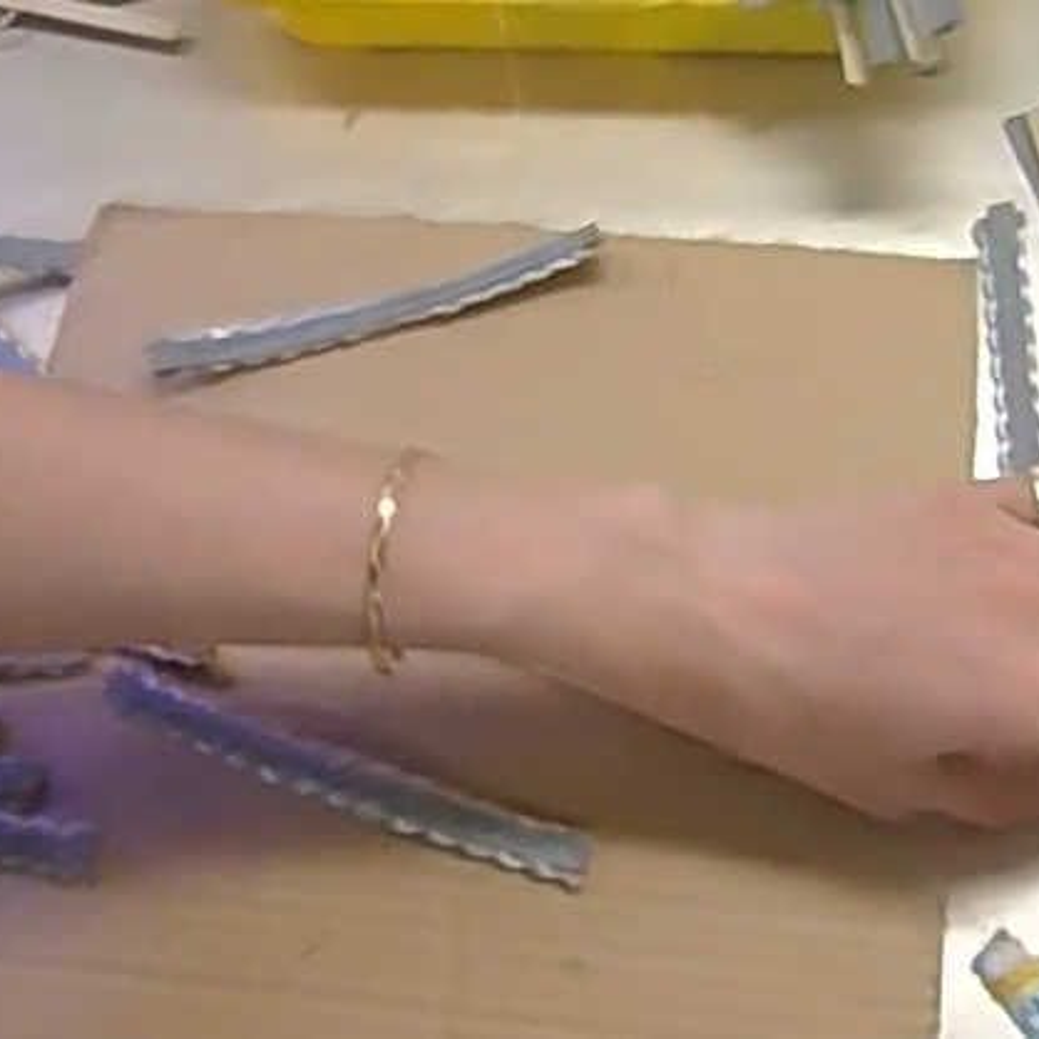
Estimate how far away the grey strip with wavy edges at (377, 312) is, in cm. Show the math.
Endpoints: (151, 368), (597, 250)
Real span ≈ 13.5 cm
Span in the image = √((597 − 151)² + (368 − 250)²) = 461 px
Focal length ≈ 1560 px
Depth = focal length × real span / span in the image = 1560 × 13.5 / 461 = 45.7 cm
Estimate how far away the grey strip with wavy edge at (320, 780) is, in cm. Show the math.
Endpoints: (104, 688), (587, 870)
Real span ≈ 13.1 cm
Span in the image = √((587 − 104)² + (870 − 688)²) = 516 px
Depth = focal length × real span / span in the image = 1560 × 13.1 / 516 = 39.6 cm
